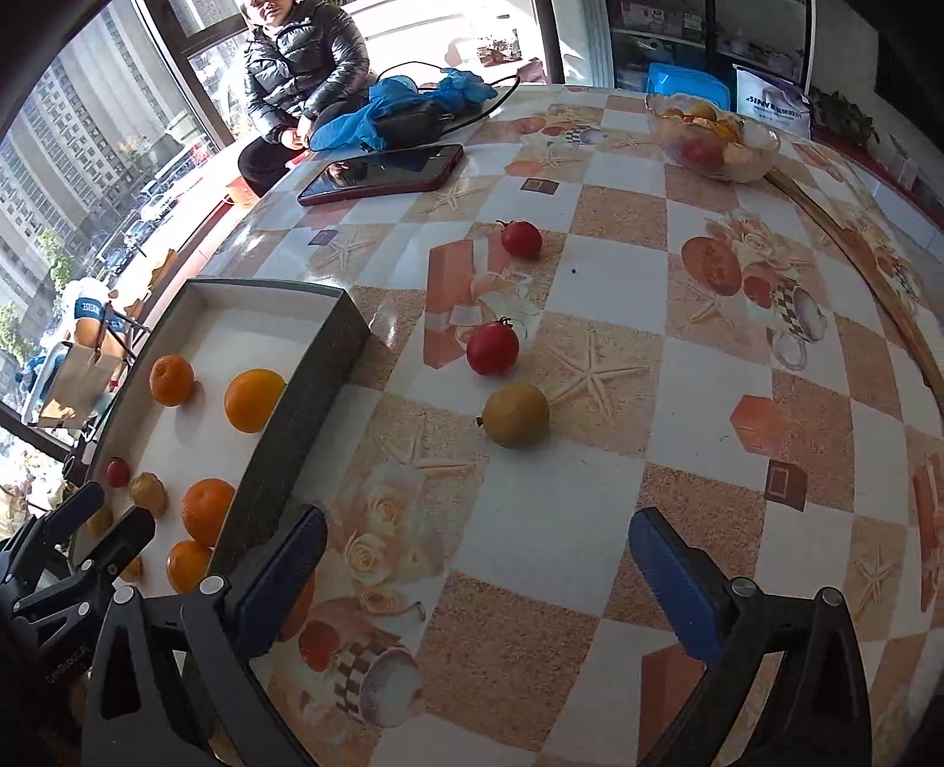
Q1. Which side of the photo, top or bottom, should a crop start from so that the dark phone disappears before the yellow-brown fruit located at <517, 415>?
[A] top
[B] bottom
A1. A

Q2. Imagine walking toward the camera from a point far beyond both objects along its line of sight. Which would you reach second, the yellow-brown fruit located at <517, 415> or the dark phone?
[A] the dark phone
[B] the yellow-brown fruit
A2. B

Q3. If the gripper traveled in a straight line from the camera to each object, which trip would be longer, the dark phone or the yellow-brown fruit located at <517, 415>?
[A] the dark phone
[B] the yellow-brown fruit
A3. A

Q4. If fog creeps into the image from the top edge, which of the dark phone or the yellow-brown fruit located at <517, 415> is swallowed first?
[A] the yellow-brown fruit
[B] the dark phone
A4. B

